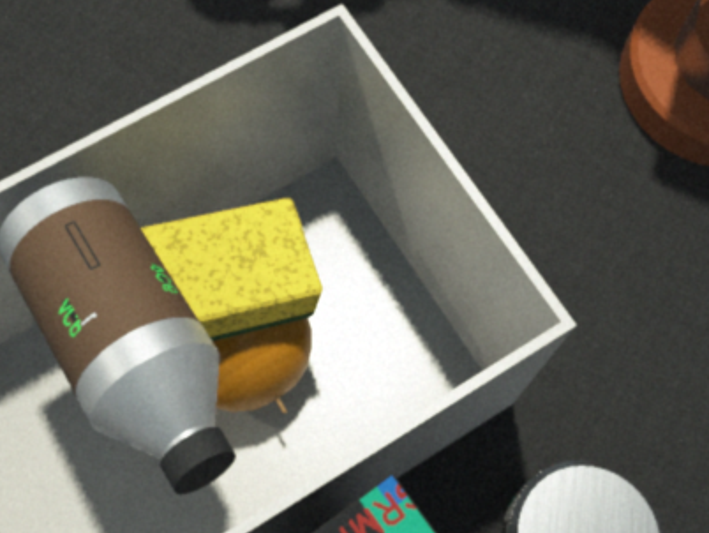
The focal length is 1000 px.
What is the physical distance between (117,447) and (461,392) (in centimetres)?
24.8

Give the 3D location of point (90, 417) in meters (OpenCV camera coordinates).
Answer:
(-0.114, 0.065, 0.434)

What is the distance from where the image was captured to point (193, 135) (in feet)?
1.74

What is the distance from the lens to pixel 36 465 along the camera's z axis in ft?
1.95

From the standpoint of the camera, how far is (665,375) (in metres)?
0.62

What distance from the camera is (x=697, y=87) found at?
64.7 cm

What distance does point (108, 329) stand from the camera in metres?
0.43

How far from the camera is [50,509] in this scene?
23.05 inches

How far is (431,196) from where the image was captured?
1.738 ft

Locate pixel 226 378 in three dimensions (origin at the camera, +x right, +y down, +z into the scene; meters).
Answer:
(-0.069, 0.060, 0.543)

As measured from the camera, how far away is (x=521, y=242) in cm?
65.1

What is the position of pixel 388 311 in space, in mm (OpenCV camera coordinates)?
(21, 28, 630)

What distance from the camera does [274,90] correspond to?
21.17 inches

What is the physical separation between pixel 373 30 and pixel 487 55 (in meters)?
0.08
